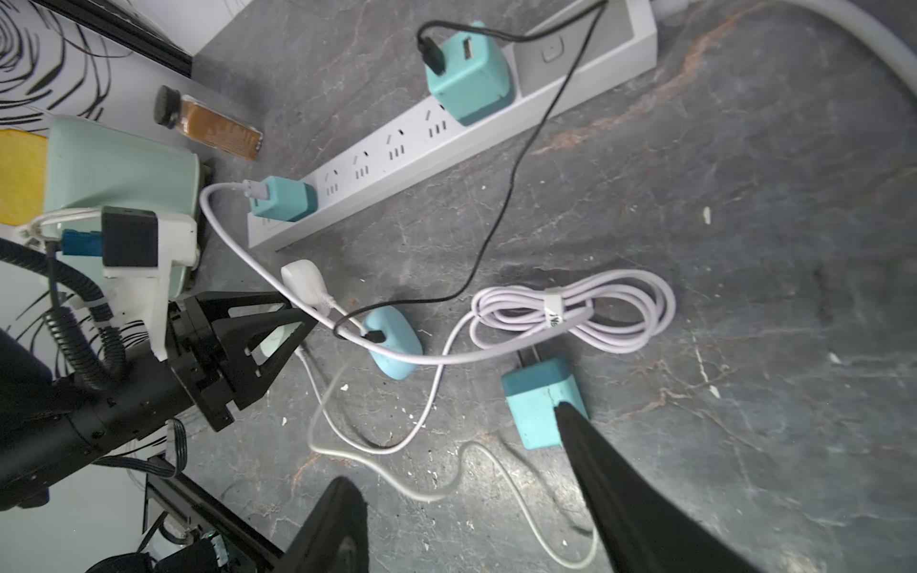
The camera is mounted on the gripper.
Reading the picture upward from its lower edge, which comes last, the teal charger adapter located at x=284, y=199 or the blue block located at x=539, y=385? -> the teal charger adapter
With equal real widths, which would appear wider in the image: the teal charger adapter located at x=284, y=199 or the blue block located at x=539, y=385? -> the blue block
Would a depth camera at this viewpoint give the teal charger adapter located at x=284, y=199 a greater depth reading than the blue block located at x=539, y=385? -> yes
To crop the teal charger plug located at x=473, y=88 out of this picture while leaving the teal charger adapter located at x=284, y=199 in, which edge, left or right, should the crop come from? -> right
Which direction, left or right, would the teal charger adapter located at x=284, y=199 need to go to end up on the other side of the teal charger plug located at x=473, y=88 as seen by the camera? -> right
